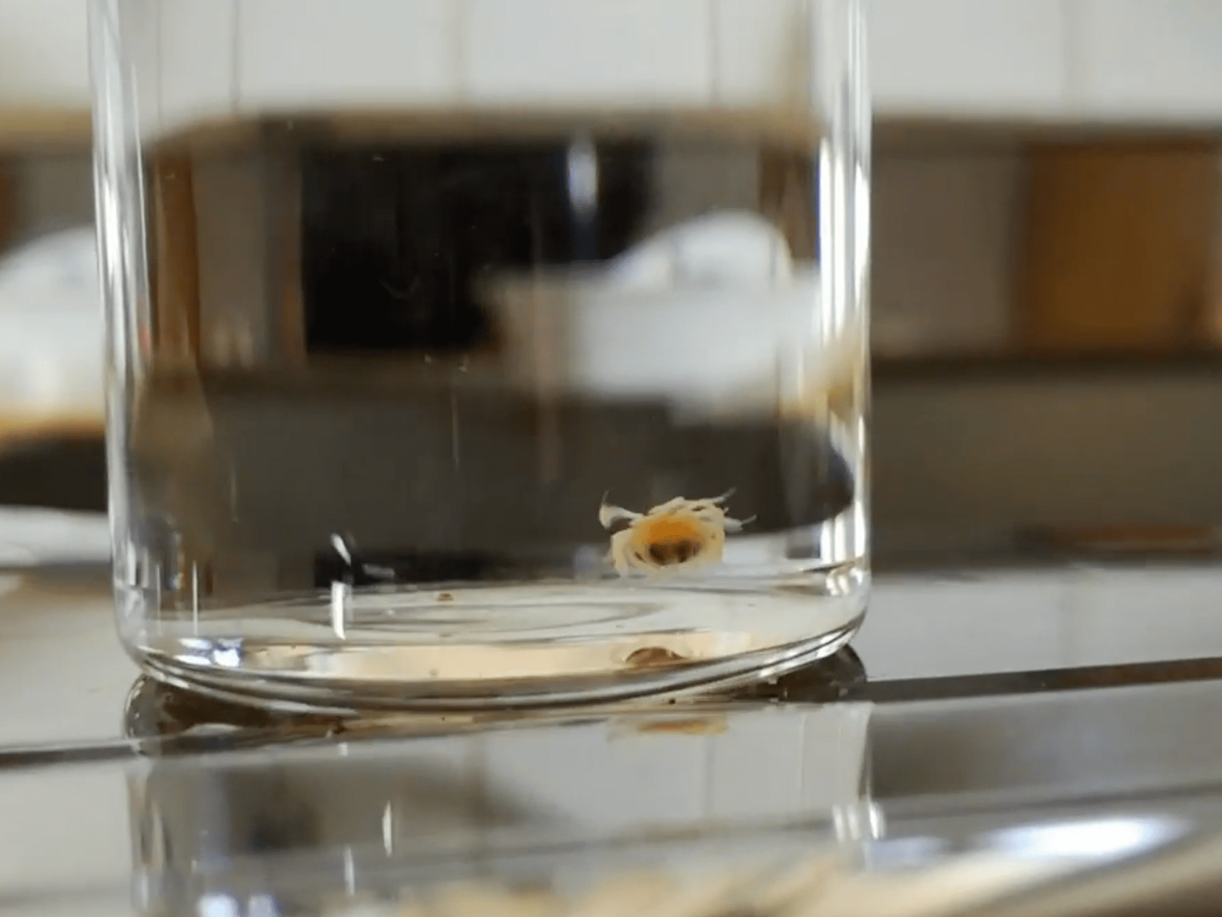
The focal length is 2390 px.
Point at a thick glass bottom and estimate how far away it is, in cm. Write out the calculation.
Pixel: (502, 642)
Edges: (135, 654), (856, 624)
Span in pixels = √((856 − 135)² + (654 − 624)²) = 722 px
Physical span ≈ 6.4 cm
Distance from the camera = focal length × physical span ÷ span in pixels = 2390 × 6.4 ÷ 722 = 21.2 cm
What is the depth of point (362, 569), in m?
0.223
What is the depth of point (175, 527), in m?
0.226
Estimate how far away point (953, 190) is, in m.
0.308
